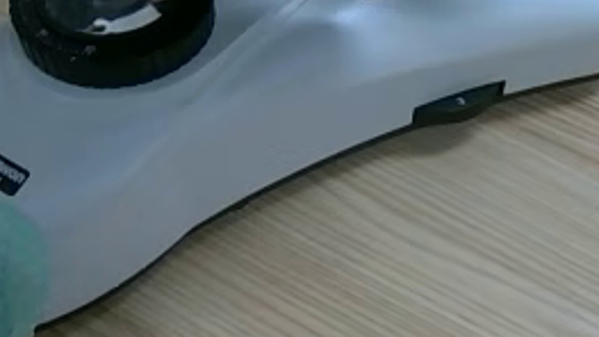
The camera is 28.8 cm above the table.
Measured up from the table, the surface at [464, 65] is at 3.7 cm.
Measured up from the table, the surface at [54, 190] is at 5.7 cm.
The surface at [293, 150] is 2.8 cm above the table.
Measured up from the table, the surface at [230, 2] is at 7.5 cm.
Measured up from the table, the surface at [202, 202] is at 3.1 cm.
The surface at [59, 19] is 8.6 cm above the table.
